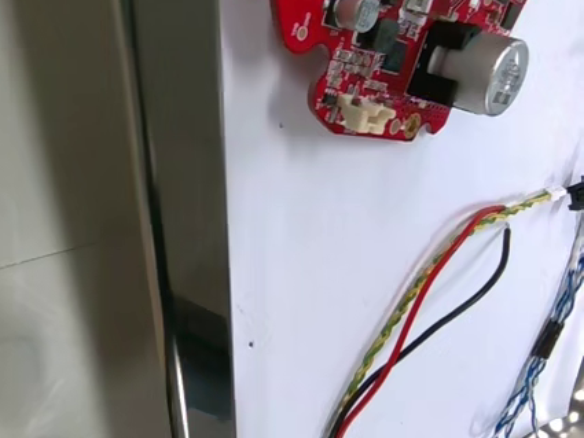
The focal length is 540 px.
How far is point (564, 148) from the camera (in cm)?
18.5
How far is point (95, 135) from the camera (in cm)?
9.5
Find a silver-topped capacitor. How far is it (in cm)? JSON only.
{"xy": [488, 73], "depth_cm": 10.6}
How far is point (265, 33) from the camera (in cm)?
10.5
